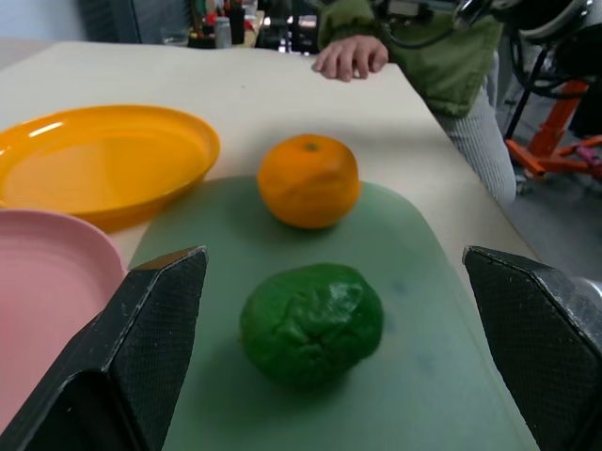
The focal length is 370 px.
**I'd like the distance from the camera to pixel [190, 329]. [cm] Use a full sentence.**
Pixel [190, 329] sits 9 cm from the camera.

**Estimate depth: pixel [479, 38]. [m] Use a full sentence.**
The estimated depth of pixel [479, 38] from the camera is 0.67 m.

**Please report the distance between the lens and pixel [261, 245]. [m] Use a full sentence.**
Pixel [261, 245] sits 0.26 m from the camera.

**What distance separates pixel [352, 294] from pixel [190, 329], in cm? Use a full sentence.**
As the crow flies, pixel [352, 294] to pixel [190, 329] is 9 cm.

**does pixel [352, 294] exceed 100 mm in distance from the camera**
Yes.

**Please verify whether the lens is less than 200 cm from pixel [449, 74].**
Yes.

